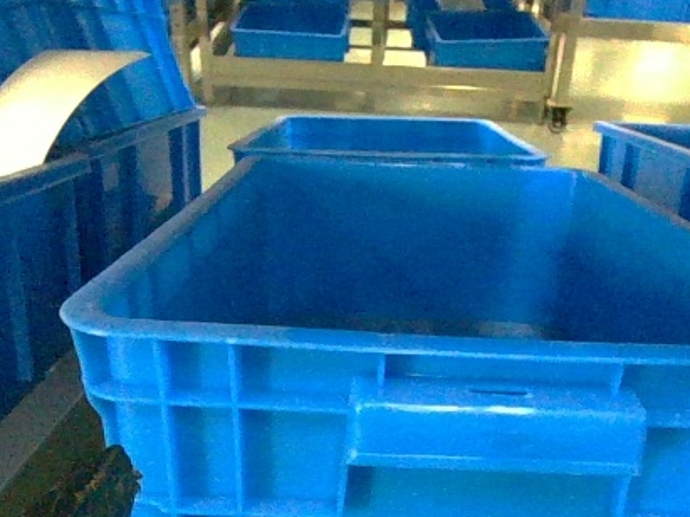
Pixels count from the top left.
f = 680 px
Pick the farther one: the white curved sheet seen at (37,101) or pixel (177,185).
pixel (177,185)

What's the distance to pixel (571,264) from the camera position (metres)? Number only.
0.607

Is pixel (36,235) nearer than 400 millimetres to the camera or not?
No

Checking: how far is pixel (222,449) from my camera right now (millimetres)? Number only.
248

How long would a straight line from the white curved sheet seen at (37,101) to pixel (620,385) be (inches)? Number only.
20.8

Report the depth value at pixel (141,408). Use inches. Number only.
9.6

